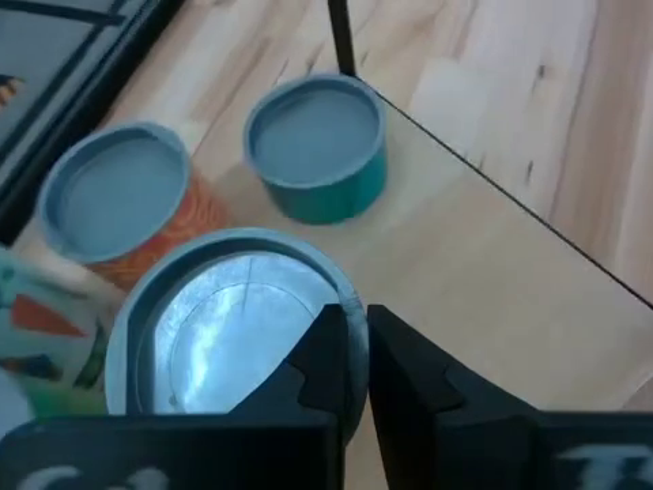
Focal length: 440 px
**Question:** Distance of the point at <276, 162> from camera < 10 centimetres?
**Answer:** Nope

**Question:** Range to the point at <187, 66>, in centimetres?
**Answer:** 35.0 centimetres

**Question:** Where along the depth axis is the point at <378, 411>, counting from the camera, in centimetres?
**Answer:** 8.8 centimetres

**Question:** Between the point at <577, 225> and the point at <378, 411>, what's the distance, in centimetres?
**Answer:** 20.0 centimetres

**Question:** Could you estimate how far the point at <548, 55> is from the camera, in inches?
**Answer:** 11.4 inches

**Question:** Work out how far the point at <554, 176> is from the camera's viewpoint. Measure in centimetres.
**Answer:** 25.3 centimetres

